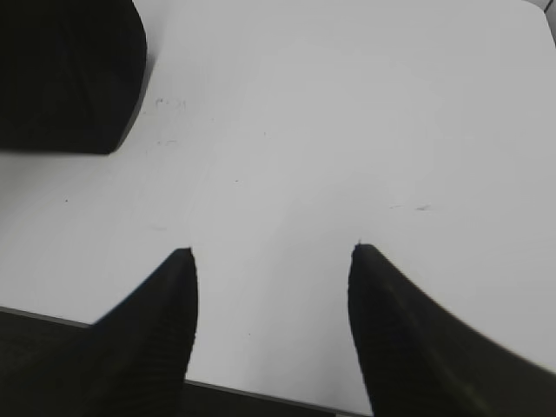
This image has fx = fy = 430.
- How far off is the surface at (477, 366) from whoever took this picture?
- approx. 6.7 cm
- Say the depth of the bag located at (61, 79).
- approx. 31.1 cm
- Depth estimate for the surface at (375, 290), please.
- approx. 9.7 cm
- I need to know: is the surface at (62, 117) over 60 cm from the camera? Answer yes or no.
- no
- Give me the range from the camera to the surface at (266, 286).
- approx. 32.4 cm
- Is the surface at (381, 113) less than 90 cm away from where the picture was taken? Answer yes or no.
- yes
